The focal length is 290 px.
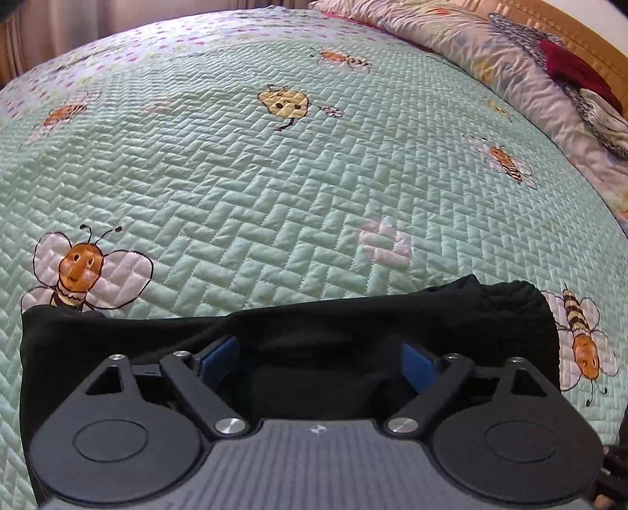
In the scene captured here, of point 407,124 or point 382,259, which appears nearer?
point 382,259

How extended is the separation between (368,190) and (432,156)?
13.9 centimetres

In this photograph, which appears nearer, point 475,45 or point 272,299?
point 272,299

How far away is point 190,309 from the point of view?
19.6 centimetres

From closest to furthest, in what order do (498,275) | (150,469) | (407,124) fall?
(150,469)
(498,275)
(407,124)

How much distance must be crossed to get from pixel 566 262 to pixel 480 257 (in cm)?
17.9

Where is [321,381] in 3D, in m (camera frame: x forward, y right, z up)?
(0.144, 0.002, -0.057)

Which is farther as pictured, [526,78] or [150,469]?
[526,78]

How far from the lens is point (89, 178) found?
249mm

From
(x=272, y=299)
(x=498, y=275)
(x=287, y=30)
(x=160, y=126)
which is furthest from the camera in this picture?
(x=287, y=30)

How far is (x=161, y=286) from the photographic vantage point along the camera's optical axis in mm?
200

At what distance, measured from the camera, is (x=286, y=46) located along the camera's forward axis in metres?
0.56

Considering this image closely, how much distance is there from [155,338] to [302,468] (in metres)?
0.12

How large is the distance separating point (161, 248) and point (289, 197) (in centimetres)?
12.3

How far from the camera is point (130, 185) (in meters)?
0.25

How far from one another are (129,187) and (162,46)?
2.099 ft

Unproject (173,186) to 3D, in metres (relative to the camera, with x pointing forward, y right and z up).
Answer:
(0.257, -0.142, 0.083)

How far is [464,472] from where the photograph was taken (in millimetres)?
44

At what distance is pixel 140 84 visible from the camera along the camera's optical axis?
0.39 metres

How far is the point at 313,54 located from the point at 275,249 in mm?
566

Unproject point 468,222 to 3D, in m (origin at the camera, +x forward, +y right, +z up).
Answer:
(0.292, 0.166, 0.054)

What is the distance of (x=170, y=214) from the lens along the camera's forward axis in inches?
9.36

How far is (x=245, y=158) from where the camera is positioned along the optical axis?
0.953ft
